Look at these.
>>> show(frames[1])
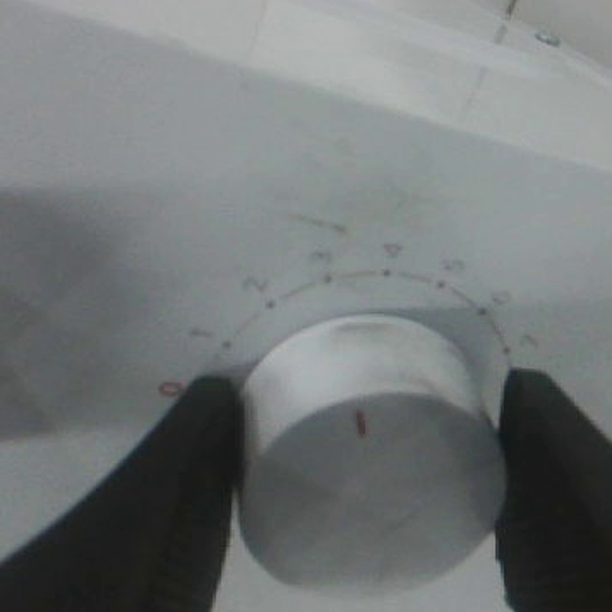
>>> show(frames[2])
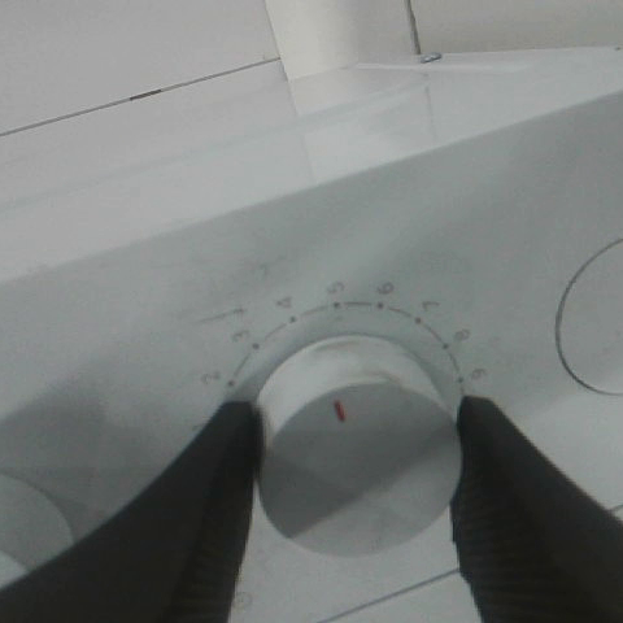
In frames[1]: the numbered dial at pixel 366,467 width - 3.2 centimeters.
